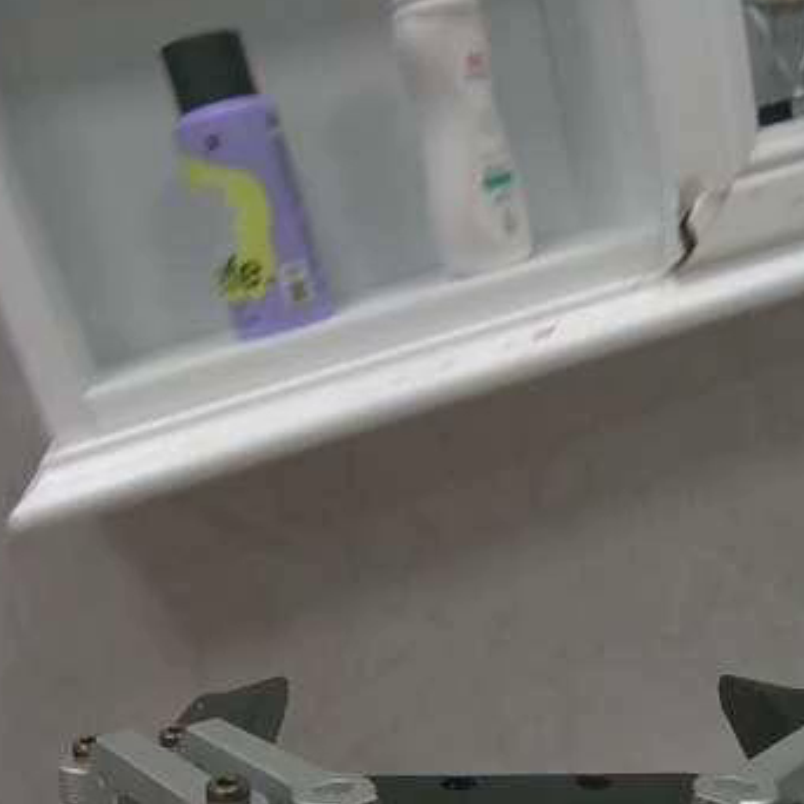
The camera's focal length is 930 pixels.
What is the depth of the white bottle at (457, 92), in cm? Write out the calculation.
Real size ≈ 3.5 cm
Endpoints: (414, 102), (492, 84)
Size in the image = √((492 - 414)² + (102 - 84)²) = 80 px
Distance from the camera = focal length × real size / size in the image = 930 × 3.5 / 80 = 40.7 cm
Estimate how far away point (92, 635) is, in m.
0.489
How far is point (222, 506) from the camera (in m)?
0.491
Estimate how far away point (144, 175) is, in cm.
44.0
